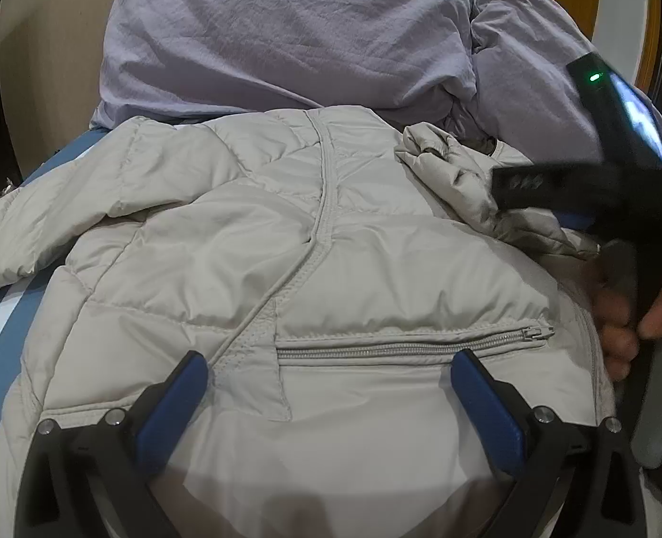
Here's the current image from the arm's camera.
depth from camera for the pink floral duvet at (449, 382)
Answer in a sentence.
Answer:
I can't spot any pink floral duvet.
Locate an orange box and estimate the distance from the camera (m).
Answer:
No orange box in view, so I can't say.
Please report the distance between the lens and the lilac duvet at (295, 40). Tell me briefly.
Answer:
Somewhere near 0.293 meters.
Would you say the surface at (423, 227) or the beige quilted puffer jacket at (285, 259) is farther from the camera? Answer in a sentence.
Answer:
The surface at (423, 227) is the more distant one.
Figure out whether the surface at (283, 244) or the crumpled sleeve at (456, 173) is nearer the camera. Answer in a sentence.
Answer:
It's the surface at (283, 244).
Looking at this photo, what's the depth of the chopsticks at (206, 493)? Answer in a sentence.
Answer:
This photo doesn't show any chopsticks.
